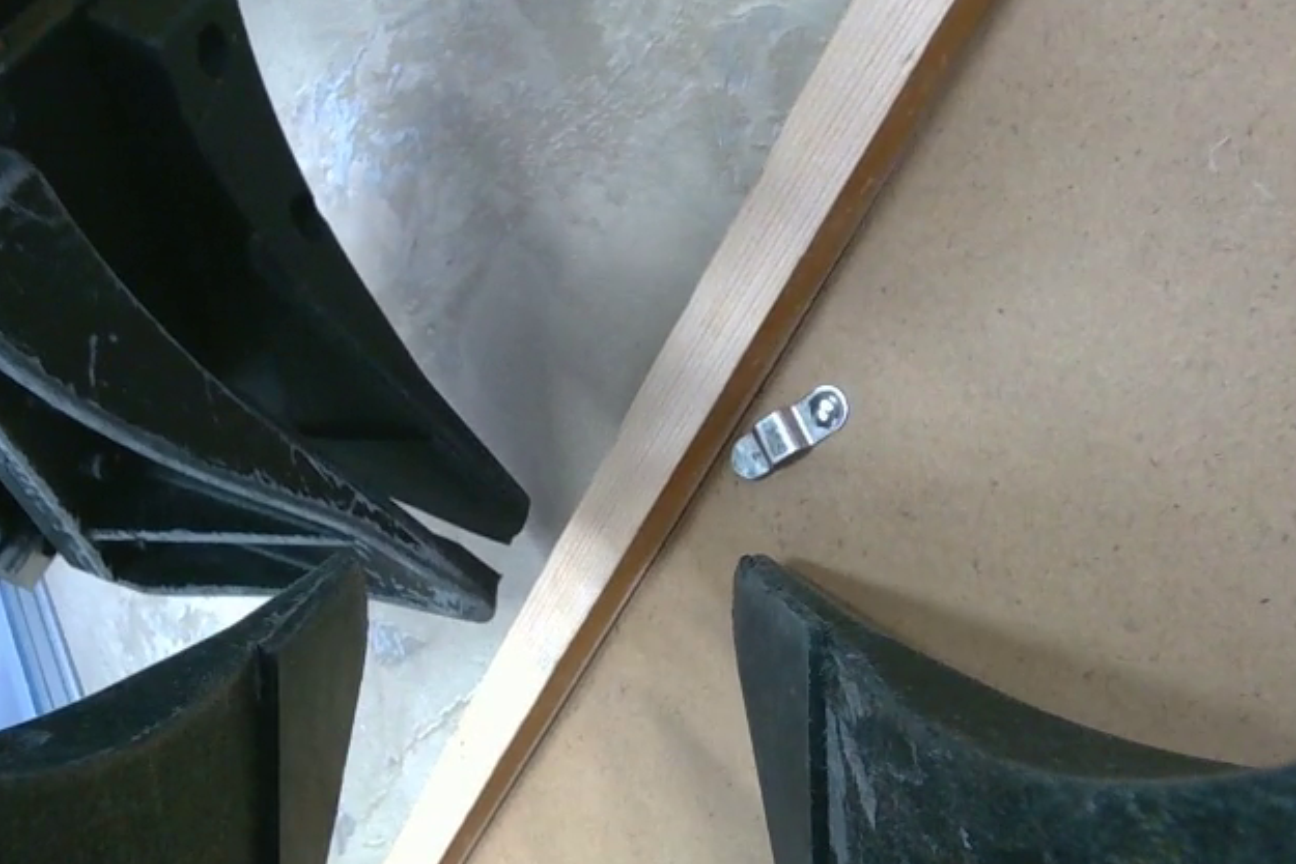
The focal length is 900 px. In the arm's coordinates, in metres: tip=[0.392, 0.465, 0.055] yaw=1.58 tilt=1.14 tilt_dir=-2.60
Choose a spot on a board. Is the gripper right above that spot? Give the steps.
Board: at (1108, 498)
Spot straight below the gripper: (664, 565)
Error right in the image ~ 0.071 m
Error up in the image ~ 0.012 m
Image right, in the arm's axes = (cos(yaw), sin(yaw)) = (cos(1.58), sin(1.58)) = (-0.009, 1.000)
Image up, in the arm's axes = (-sin(yaw), cos(yaw)) = (-1.000, -0.009)
Move = error right * image right + error up * image up = 0.071 * (-0.009, 1.000) + 0.012 * (-1.000, -0.009) = (-0.013, 0.071) m
New position = tip + move = (0.392, 0.465) + (-0.013, 0.071) = (0.379, 0.536) m
Length of the move = sqrt((-0.013)**2 + 0.071**2) = 0.072 m
Lined up (within 0.02 m)? 0.072 >= 0.02, so no
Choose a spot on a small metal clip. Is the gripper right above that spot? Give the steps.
Small metal clip: at (784, 436)
Spot straight below the gripper: (664, 565)
Error right in the image ~ 0.023 m
Error up in the image ~ 0.023 m
Image right, in the arm's axes = (cos(yaw), sin(yaw)) = (cos(1.58), sin(1.58)) = (-0.009, 1.000)
Image up, in the arm's axes = (-sin(yaw), cos(yaw)) = (-1.000, -0.009)
Move = error right * image right + error up * image up = 0.023 * (-0.009, 1.000) + 0.023 * (-1.000, -0.009) = (-0.023, 0.023) m
New position = tip + move = (0.392, 0.465) + (-0.023, 0.023) = (0.369, 0.488) m
Length of the move = sqrt((-0.023)**2 + 0.023**2) = 0.033 m
Lined up (within 0.02 m)? 0.033 >= 0.02, so no
